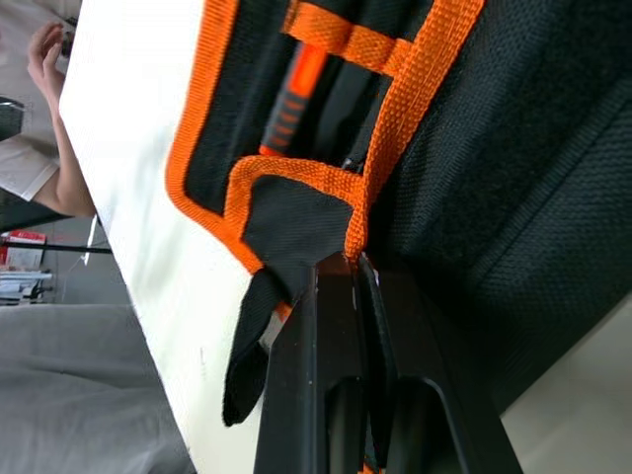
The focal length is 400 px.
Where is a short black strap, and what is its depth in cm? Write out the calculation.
Position in the image: (249, 357)
Edges: (235, 422), (268, 271)
Apparent size = √((268 − 235)² + (422 − 271)²) = 155 px
Actual size ≈ 5.3 cm
Depth = focal length × actual size / apparent size = 400 × 5.3 / 155 = 13.7 cm
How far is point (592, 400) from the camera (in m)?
0.078
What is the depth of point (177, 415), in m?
0.209
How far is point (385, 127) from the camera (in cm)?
8.7
